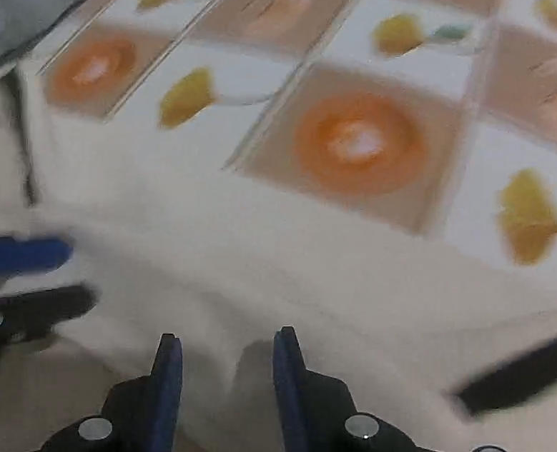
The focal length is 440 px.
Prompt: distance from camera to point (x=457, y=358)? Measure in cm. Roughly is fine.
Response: 12 cm

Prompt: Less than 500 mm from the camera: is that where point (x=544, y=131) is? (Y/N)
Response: Y

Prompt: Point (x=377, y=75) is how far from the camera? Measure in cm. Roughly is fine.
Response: 24 cm

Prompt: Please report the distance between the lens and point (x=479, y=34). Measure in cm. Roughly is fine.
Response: 25 cm

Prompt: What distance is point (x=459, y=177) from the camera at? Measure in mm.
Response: 202 mm

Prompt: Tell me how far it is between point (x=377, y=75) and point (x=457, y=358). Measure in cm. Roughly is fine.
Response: 17 cm

